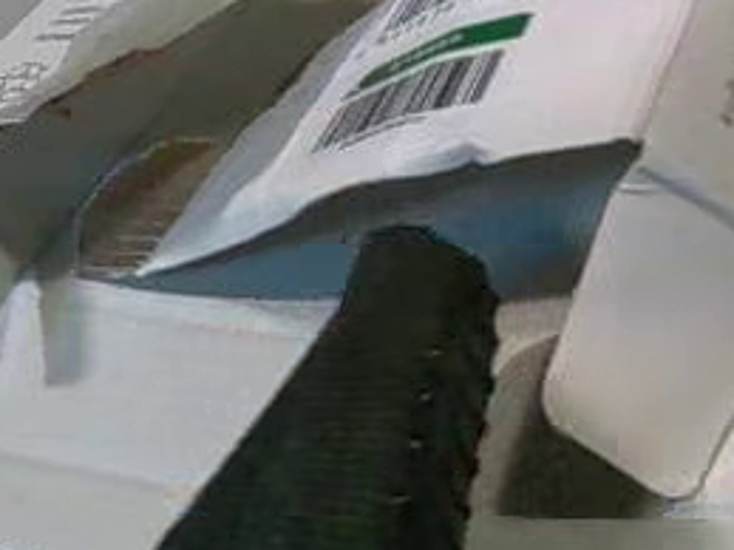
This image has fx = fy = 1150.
**Please tell me the depth of the point at (x=537, y=304) as seen from the camera. I need it in centimeters. Use a full sentence.**
From where the picture was taken, the point at (x=537, y=304) is about 11 cm away.

**Give me the range from the camera to the point at (x=4, y=191). I need it in centimeters. Use a full sentence.**
The point at (x=4, y=191) has a depth from the camera of 15 cm.

**whats closer to the camera the point at (x=151, y=1) or the point at (x=704, y=316)
Use a full sentence.**
Weighing the point at (x=151, y=1) against the point at (x=704, y=316) for camera distance, the nearer is the point at (x=704, y=316).

**the camera and the point at (x=619, y=491) less than 20 cm apart?**
Yes

**distance from the point at (x=151, y=1) to the point at (x=537, y=304) in centimeters? Use a full sentence.**
Taking depth into account, the point at (x=151, y=1) and the point at (x=537, y=304) are 7 cm apart.

